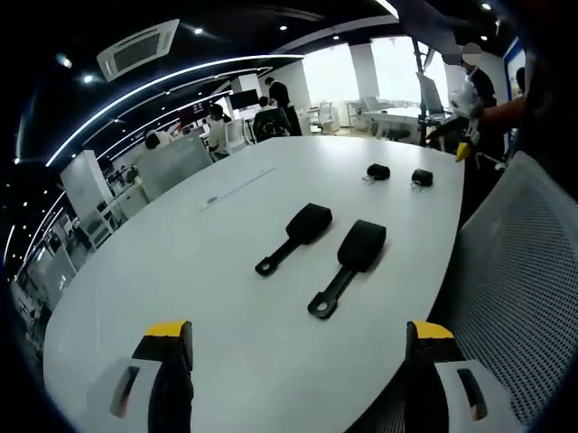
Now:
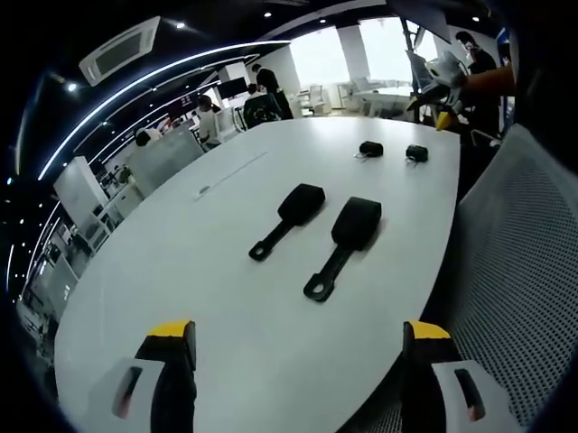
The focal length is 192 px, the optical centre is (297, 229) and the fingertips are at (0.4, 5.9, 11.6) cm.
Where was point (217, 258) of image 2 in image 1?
[222, 270]
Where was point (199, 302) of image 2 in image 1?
[199, 310]
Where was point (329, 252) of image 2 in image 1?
[334, 272]
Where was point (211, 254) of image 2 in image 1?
[217, 266]
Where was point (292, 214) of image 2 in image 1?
[299, 232]
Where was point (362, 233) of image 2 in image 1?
[367, 256]
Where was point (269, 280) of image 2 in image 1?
[273, 296]
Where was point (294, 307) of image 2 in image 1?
[297, 322]
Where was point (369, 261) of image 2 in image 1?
[372, 282]
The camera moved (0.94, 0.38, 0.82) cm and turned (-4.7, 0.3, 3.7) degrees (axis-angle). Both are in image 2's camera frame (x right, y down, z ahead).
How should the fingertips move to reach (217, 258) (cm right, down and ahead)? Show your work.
In image 1: (222, 270)
Lens distortion: small
With the camera's turn undone = (222, 270) rotated by (4.7, -0.3, -3.7) degrees = (224, 259)
Shift in x = 224 − 217 = 7 px, too small to triangulate
Depth ≈ 29.9 cm
Right of the camera ≈ -13.4 cm
Down from the camera ≈ 4.9 cm
From the fingertips = (right, down, depth) − fingertips = (-13.4, 4.9, 29.9) − (0.4, 5.9, 11.6) = (-13.8, -1.0, 18.3) cm
Between the fingers? no
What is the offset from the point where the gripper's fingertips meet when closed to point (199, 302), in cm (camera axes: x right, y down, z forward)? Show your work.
In image 1: (199, 310)
Lens distortion: too large to triangulate
Depth ≈ 24.3 cm
Right of the camera ≈ -14.5 cm
Down from the camera ≈ 10.9 cm
From the fingertips = (right, down, depth) − fingertips = (-14.5, 10.9, 24.3) − (0.4, 5.9, 11.6) = (-14.9, 5.0, 12.7) cm
Between the fingers? no
